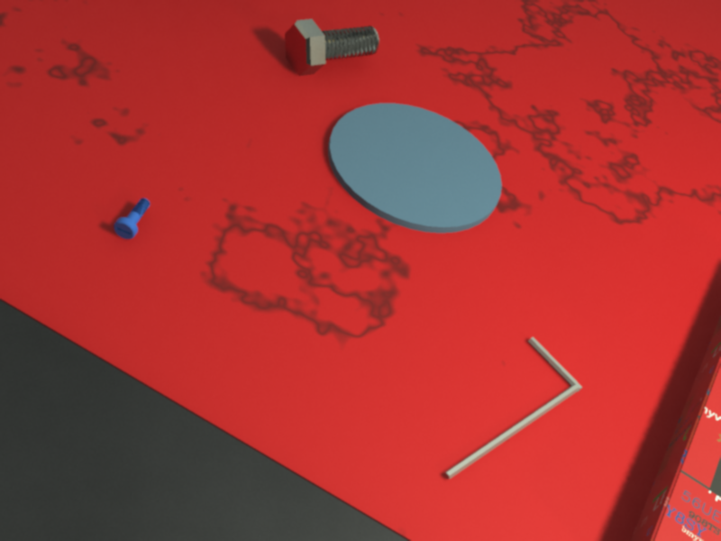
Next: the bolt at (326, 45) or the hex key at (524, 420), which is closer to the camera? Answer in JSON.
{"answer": "hex key"}

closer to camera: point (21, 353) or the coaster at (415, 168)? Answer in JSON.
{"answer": "point (21, 353)"}

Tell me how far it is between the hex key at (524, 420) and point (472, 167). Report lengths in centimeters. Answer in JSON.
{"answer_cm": 15.1}

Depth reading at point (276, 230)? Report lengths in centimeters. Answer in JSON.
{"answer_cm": 41.9}

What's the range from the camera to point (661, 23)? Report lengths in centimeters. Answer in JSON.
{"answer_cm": 65.2}

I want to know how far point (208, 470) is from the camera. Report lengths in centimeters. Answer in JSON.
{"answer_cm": 31.9}

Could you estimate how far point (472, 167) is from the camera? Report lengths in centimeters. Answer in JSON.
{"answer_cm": 48.1}

